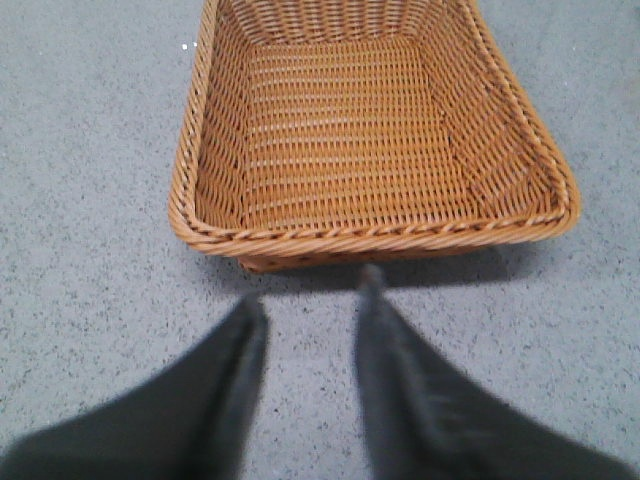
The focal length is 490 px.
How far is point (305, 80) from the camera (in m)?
0.465
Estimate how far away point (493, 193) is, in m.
0.346
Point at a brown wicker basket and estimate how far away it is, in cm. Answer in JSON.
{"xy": [369, 131], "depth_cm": 41.3}
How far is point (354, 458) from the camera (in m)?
0.256
